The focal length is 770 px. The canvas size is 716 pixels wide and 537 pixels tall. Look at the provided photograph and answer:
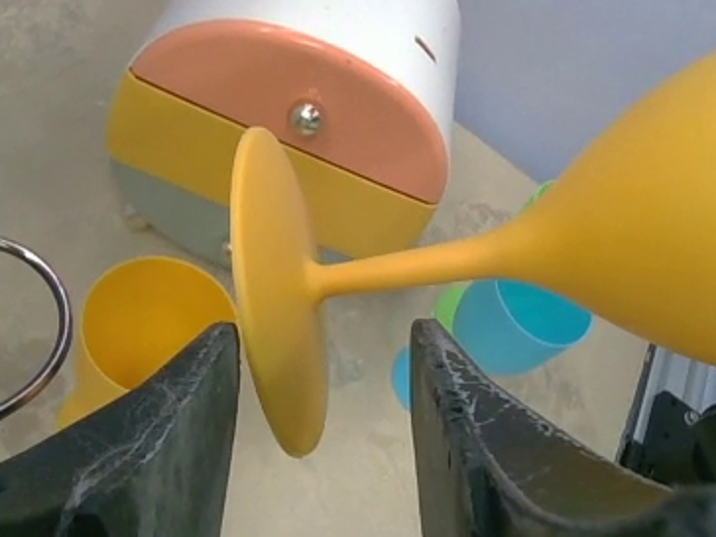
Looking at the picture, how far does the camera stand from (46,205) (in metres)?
0.597

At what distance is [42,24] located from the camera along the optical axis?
27.02 inches

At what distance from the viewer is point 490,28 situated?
0.806 m

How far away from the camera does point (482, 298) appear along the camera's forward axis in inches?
21.00

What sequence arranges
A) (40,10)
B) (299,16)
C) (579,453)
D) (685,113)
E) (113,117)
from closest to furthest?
(579,453)
(685,113)
(299,16)
(113,117)
(40,10)

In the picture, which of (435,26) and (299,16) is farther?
(435,26)

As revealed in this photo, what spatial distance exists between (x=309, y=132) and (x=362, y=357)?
0.243 metres

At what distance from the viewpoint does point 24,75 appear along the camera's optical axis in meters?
0.650

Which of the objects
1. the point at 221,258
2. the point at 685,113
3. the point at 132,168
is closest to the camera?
the point at 685,113

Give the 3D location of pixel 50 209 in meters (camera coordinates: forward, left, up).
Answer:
(0.598, 0.241, 0.047)

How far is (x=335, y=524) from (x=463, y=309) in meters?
0.180

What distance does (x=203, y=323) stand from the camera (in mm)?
451

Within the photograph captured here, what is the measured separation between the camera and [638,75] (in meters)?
0.765

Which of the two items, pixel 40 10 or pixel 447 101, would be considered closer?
pixel 447 101

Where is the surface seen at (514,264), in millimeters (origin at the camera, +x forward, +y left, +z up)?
(171, -35, 1)

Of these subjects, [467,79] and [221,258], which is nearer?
[221,258]

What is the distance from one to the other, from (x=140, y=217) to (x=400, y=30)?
26.5 centimetres

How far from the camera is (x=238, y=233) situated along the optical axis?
0.475ft

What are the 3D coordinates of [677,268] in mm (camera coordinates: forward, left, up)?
(147, -62, 0)

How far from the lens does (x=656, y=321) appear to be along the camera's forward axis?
0.516 ft

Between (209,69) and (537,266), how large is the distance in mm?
338

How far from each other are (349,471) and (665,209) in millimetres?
480

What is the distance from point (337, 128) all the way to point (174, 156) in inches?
4.64
